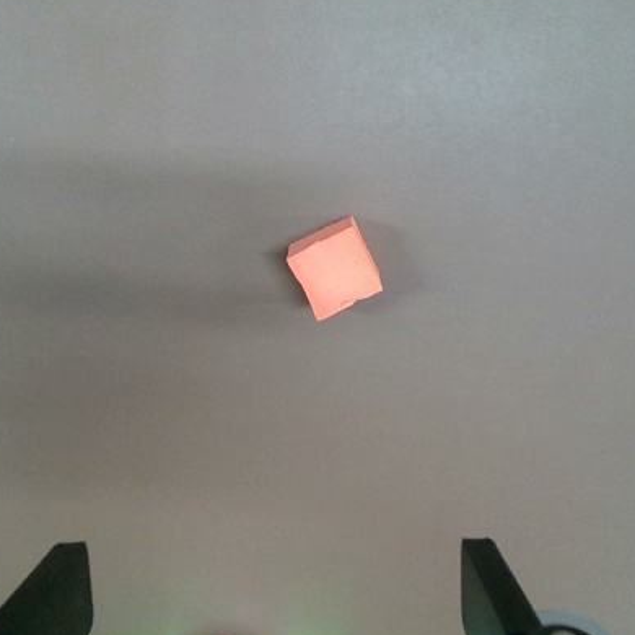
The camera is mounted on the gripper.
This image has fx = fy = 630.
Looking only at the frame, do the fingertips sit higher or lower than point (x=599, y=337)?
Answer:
Lower
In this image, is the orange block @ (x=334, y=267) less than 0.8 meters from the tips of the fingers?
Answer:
Yes
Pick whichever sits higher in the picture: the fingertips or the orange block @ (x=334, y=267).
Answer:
The orange block @ (x=334, y=267)
